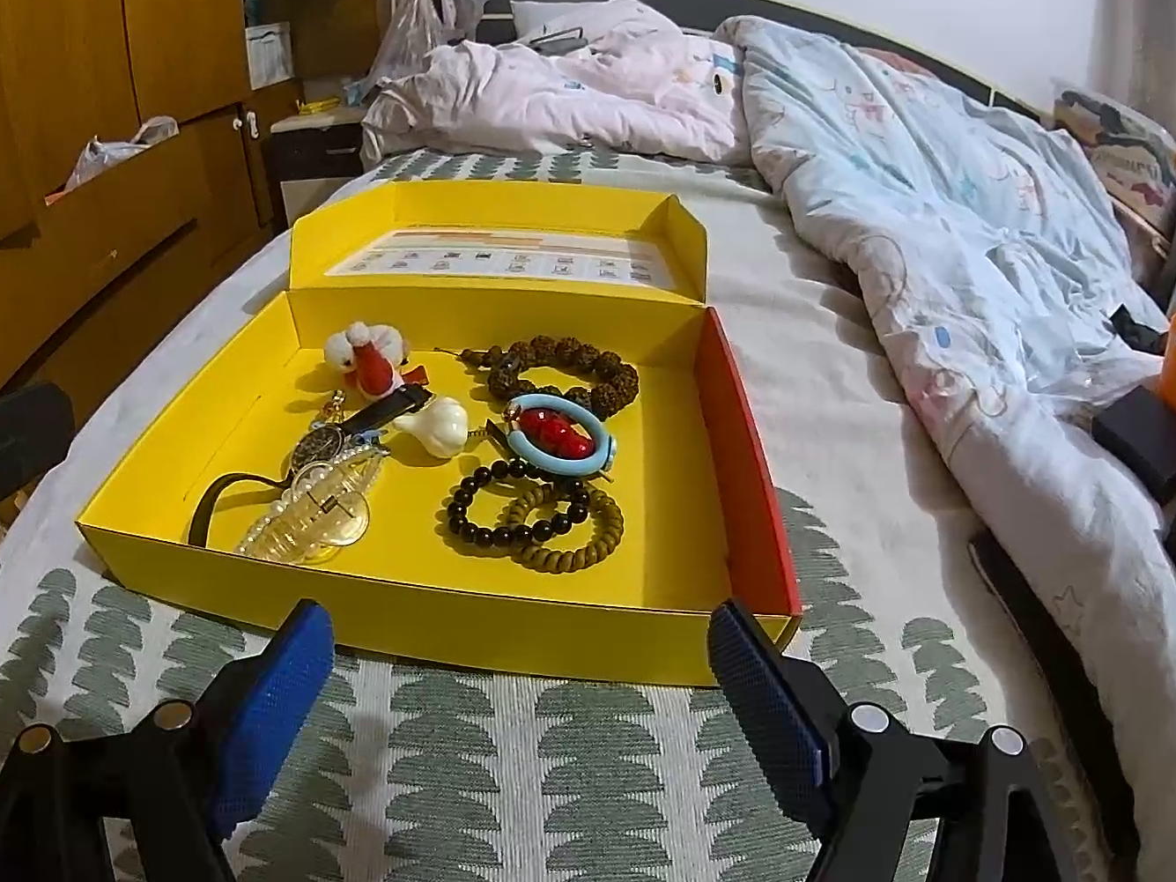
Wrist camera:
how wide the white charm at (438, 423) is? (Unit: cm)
Around 3.1cm.
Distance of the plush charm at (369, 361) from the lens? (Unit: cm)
Around 32.9cm.
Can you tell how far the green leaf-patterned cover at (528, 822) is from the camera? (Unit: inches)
Around 7.0in.
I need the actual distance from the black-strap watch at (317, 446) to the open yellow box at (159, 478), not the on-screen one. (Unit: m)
Around 0.101m.
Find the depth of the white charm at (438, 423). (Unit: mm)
Around 288mm.
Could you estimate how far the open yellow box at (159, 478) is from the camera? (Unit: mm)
Around 270mm.
